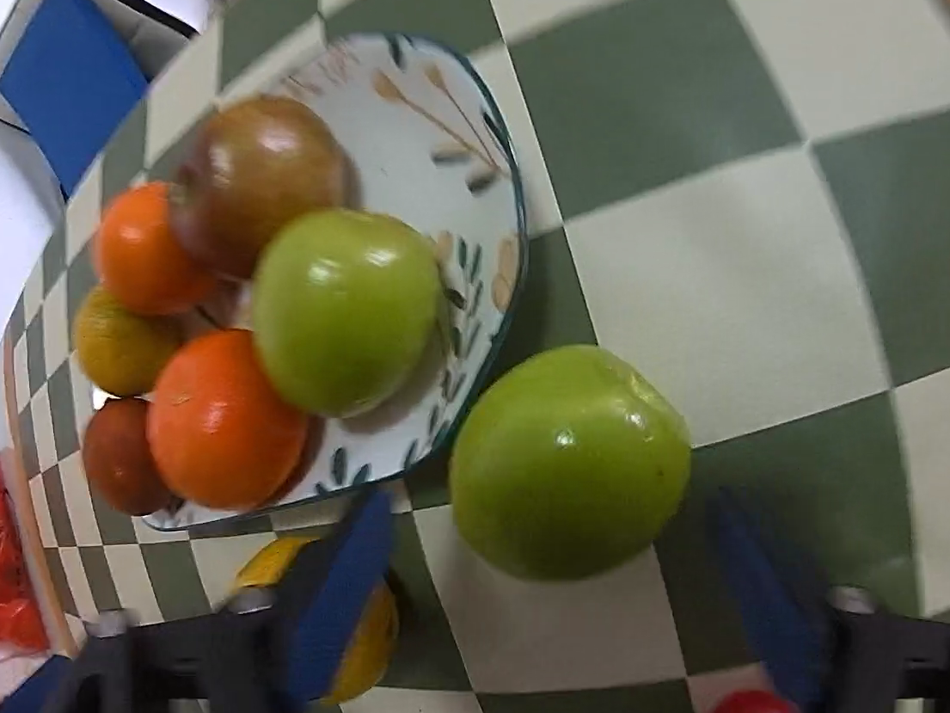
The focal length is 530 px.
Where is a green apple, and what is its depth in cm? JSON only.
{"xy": [570, 457], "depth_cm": 10.8}
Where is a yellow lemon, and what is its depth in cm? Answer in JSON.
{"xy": [364, 663], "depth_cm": 14.0}
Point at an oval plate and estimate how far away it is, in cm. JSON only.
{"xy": [422, 132], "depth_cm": 16.2}
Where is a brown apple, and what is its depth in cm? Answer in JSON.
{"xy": [264, 162], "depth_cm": 13.3}
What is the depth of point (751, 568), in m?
0.089
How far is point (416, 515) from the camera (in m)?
0.176
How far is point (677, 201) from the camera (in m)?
0.148
